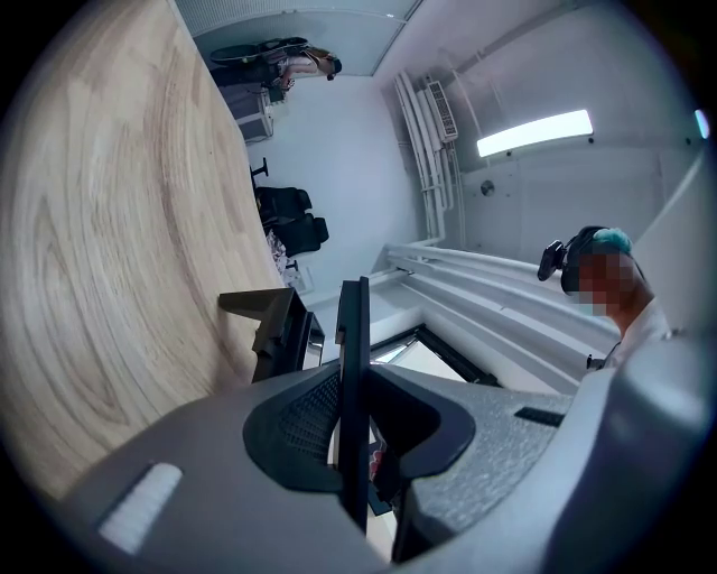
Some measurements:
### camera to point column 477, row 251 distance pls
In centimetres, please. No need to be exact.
I'd estimate 227 cm.

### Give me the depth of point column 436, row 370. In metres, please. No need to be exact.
Roughly 1.38 m.

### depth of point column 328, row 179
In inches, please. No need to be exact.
Around 83 in.

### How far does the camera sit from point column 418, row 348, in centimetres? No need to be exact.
Close to 171 cm.

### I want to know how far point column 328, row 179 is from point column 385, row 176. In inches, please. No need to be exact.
My estimate is 35 in.

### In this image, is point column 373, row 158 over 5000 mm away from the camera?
No

